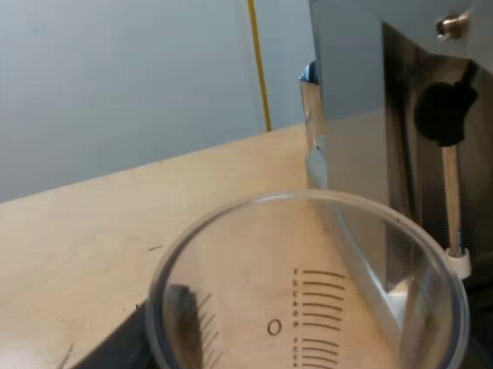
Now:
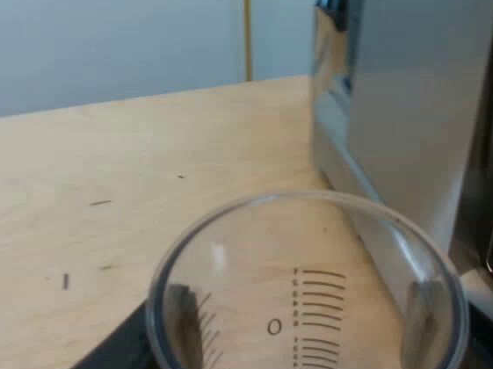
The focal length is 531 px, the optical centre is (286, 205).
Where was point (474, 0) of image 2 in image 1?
[376, 113]
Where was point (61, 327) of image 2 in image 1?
hidden
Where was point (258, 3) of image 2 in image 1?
[268, 48]
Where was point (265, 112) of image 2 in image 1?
[274, 160]
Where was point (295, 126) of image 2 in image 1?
[298, 170]
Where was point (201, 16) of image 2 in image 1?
[219, 65]
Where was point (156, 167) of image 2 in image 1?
[193, 215]
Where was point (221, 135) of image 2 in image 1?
[241, 183]
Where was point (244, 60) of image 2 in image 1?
[261, 97]
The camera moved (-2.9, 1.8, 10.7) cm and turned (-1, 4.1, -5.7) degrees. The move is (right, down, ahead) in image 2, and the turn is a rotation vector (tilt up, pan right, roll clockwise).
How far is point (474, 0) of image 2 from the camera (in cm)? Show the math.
In image 1: (376, 113)
Lens distortion: small
With the camera's turn undone = (376, 113) rotated by (1, -4.1, 5.7) degrees = (347, 112)
Shift in x = 347 - 474 = -127 px
Pixels from centre = 347 - 286 = 61 px
Depth = (focal length · move right - pixels from centre · move ahead) / shift = (531 · (-2.9) - 61 · 10.7) / (-127) = (-1539.9 - 652.7) / (-127) = -2192.6 / (-127) = 17.3 cm
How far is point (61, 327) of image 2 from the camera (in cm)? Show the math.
In image 1: hidden, so can't triangulate
Depth by eye ≈ 27.4 cm
